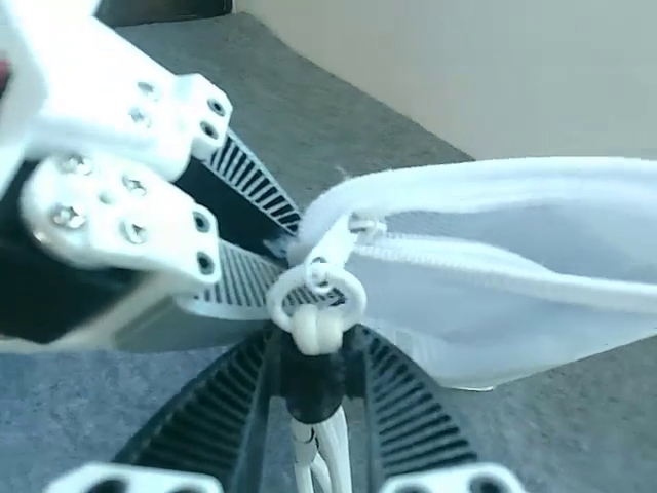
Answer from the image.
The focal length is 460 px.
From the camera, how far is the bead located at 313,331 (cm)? roughly 10.6 cm
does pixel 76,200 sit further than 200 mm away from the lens no
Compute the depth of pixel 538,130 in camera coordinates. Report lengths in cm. roughly 46.3 cm
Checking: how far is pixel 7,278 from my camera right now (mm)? roughly 81 mm
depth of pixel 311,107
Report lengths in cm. roughly 51.9 cm
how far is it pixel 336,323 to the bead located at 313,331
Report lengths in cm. roughly 0.6 cm
